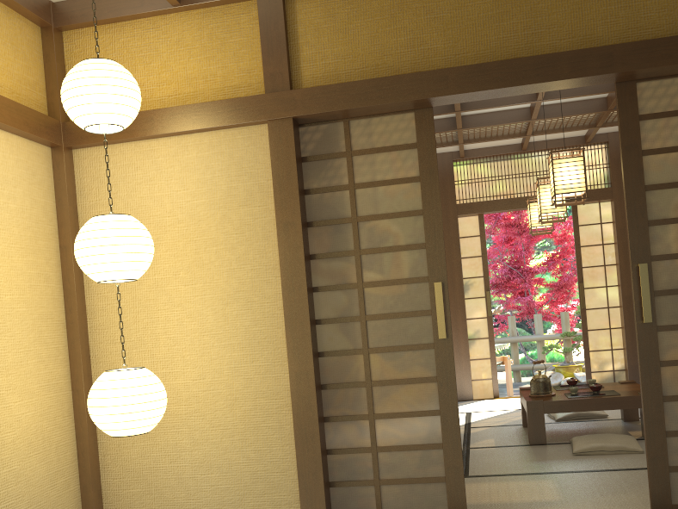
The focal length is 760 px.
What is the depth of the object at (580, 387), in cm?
674.8
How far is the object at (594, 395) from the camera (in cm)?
618.4
